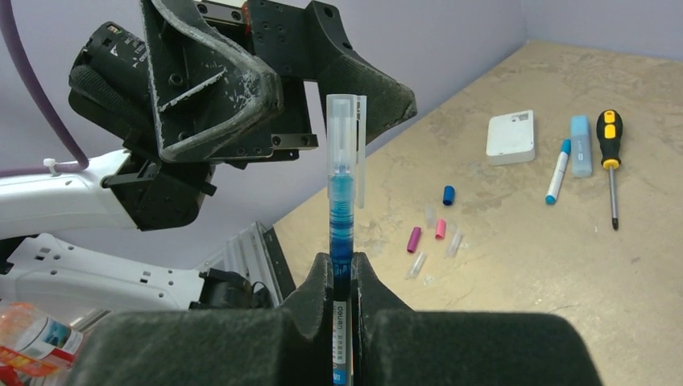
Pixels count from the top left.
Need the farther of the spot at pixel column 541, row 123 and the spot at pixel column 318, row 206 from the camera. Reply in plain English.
It's the spot at pixel column 318, row 206.
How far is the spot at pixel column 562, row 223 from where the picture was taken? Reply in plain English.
The spot at pixel column 562, row 223 sits about 446 millimeters away.
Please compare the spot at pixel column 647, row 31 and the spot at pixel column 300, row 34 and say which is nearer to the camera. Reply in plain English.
The spot at pixel column 300, row 34 is the nearer one.
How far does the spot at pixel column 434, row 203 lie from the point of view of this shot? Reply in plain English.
About 572 millimeters from the camera.
